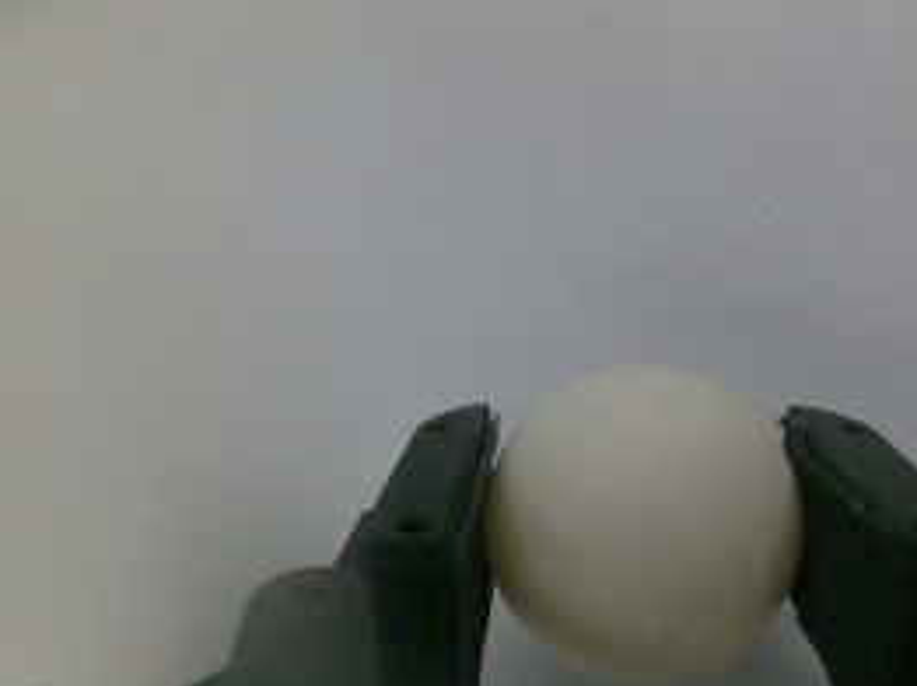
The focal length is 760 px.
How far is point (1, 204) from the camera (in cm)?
19.9
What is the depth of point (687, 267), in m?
0.166
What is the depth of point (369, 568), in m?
0.071
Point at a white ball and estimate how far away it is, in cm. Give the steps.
Position in the image: (645, 512)
Edge pixels: (488, 525), (799, 525)
Span in the image = 799 - 488 = 311 px
Physical span: about 3.4 cm
Depth = focal length * physical span / span in the image = 760 * 3.4 / 311 = 8.3 cm
